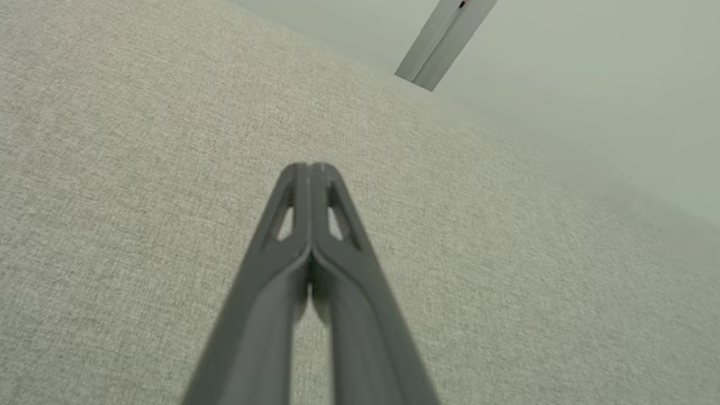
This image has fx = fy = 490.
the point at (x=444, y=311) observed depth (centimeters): 26.3
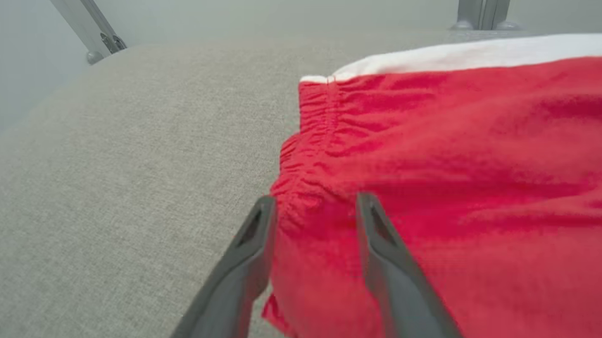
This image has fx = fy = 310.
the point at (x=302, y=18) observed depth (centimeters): 65.8
